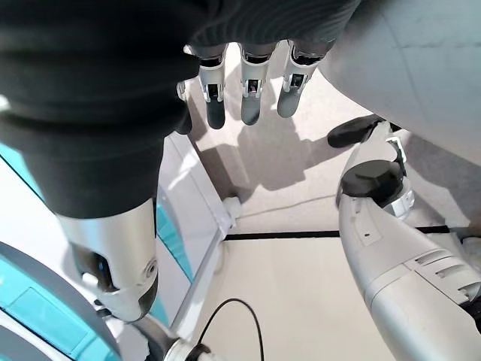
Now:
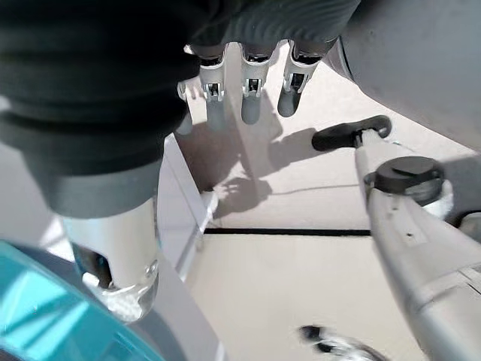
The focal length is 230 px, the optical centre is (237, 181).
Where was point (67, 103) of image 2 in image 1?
on the gripper
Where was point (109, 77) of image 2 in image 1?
on the gripper
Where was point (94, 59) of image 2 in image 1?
on the gripper
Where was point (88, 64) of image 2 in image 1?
on the gripper
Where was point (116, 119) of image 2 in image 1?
on the gripper
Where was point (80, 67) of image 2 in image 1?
on the gripper
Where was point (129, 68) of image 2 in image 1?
on the gripper
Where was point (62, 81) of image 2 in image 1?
on the gripper
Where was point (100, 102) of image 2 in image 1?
on the gripper
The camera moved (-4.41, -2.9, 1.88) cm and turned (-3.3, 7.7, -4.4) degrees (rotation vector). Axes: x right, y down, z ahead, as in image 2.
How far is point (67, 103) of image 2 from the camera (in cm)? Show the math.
Same point in image 1: it moves with the camera, so can't triangulate
Depth ≈ 4.5 cm
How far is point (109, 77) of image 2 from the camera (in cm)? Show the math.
Same point in image 1: it moves with the camera, so can't triangulate
Depth ≈ 4.4 cm
